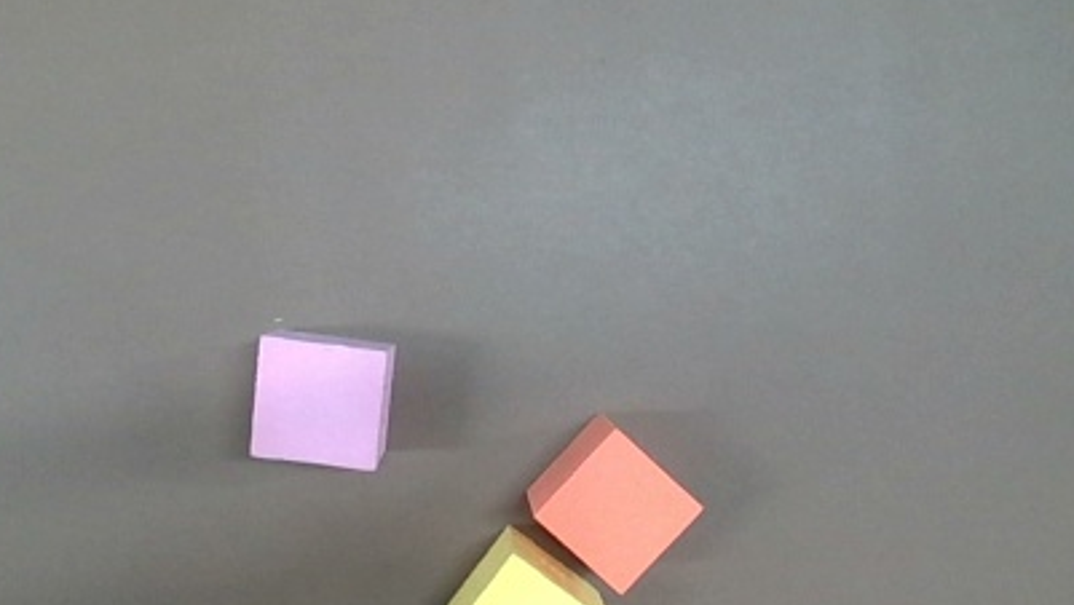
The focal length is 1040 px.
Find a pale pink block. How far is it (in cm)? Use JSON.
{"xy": [325, 389], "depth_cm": 50.1}
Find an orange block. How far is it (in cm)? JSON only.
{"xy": [603, 496], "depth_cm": 50.5}
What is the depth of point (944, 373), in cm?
55.8
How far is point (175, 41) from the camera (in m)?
0.536
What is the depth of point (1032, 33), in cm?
53.6
